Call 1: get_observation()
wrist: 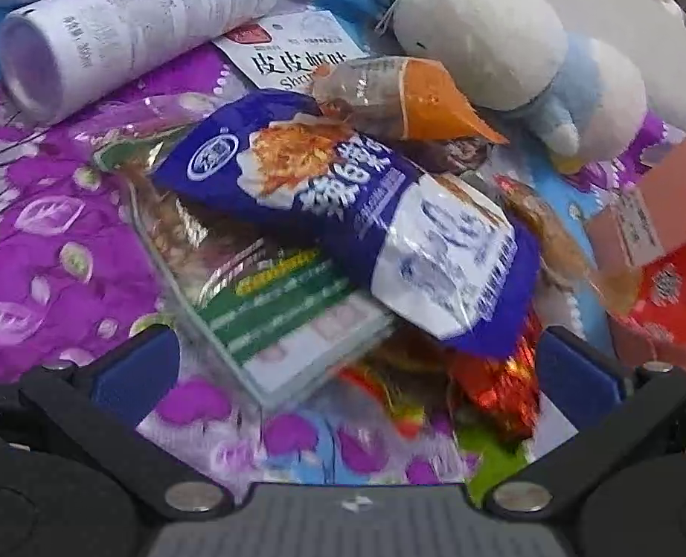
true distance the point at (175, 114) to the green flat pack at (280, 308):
0.113 m
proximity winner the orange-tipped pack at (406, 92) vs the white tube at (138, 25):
the white tube
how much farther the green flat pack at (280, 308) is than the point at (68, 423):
0.146 m
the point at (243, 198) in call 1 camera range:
0.229 m
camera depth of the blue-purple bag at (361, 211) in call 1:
0.231 m
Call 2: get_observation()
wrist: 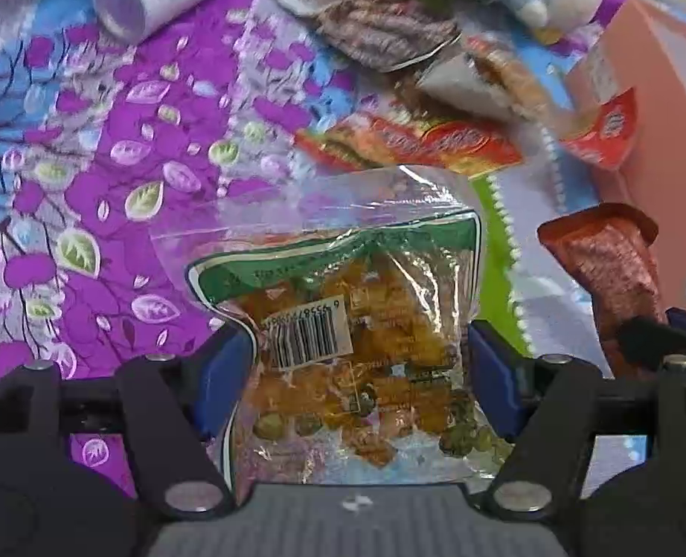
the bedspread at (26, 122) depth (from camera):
0.274 m
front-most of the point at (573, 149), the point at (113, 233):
the point at (113, 233)
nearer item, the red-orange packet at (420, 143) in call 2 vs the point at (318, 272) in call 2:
the point at (318, 272) in call 2
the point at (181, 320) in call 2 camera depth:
0.258 m
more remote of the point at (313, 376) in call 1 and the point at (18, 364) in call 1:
the point at (313, 376) in call 1
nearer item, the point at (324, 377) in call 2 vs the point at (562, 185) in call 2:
the point at (324, 377) in call 2
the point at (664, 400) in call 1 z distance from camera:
0.083 m
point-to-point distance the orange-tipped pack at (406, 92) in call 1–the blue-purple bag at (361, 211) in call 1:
0.081 m
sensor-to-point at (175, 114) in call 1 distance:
0.257 m
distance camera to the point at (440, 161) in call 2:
0.359 m
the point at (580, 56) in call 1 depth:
0.374 m
